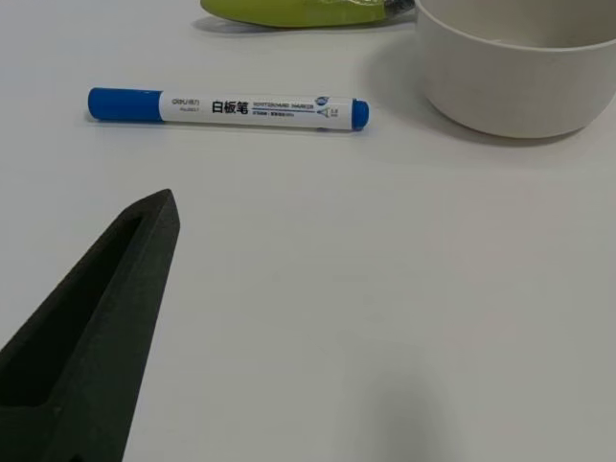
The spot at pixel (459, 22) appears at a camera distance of 13.8 in.
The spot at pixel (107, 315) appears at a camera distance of 3.5 in.
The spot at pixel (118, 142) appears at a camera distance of 12.8 in.
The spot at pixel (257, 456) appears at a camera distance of 7.5 in.
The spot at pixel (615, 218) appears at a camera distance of 10.1 in.
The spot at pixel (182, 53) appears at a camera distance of 15.5 in.
